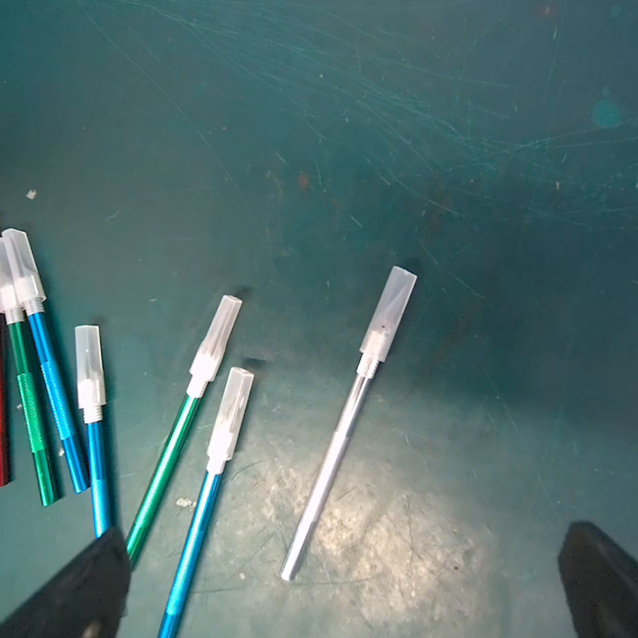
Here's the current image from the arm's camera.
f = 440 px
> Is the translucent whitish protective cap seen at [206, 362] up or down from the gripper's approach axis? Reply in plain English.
In the end effector's frame, pointing straight at the translucent whitish protective cap seen at [206, 362] requires the gripper to move down.
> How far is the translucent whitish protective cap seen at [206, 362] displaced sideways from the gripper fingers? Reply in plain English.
The arm's lateral step to align the jaws with the translucent whitish protective cap seen at [206, 362] is 6.6 centimetres left.
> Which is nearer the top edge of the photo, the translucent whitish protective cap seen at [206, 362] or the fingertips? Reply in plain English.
The translucent whitish protective cap seen at [206, 362] is closer to the top edge than the fingertips.
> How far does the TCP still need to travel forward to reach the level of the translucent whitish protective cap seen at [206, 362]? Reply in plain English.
The along-axis distance from the fingertips to the translucent whitish protective cap seen at [206, 362] works out to 12.4 centimetres.
